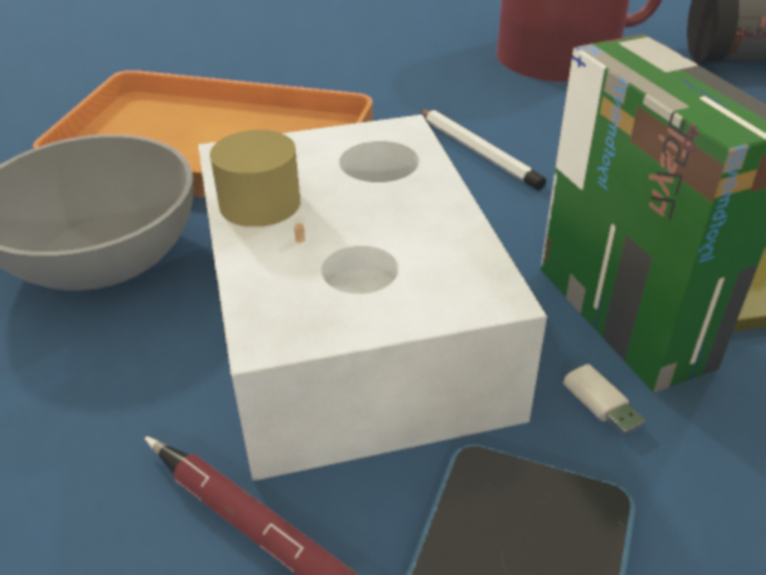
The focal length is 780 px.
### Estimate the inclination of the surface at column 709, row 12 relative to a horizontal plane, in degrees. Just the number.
90

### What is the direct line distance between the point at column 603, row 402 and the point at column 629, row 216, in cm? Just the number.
8.2

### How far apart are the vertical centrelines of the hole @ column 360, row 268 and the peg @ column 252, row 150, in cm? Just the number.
7.0

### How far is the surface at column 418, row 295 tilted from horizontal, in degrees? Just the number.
0

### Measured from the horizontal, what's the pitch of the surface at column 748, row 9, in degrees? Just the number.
55

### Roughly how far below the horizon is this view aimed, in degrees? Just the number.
40

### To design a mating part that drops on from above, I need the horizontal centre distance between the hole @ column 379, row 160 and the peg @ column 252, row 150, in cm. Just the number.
6.7

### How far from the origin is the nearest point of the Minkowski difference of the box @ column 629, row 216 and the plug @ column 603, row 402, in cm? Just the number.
1.7

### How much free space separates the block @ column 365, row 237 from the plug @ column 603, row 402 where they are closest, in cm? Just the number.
2.3

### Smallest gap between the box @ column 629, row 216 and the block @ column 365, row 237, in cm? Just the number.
4.7

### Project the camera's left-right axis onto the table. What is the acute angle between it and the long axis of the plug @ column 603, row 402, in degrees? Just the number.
60

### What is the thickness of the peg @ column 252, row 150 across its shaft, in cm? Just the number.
3.9

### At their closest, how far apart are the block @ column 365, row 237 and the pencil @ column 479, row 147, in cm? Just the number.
6.9

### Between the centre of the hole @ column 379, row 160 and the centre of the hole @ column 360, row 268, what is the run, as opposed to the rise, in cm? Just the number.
8.8

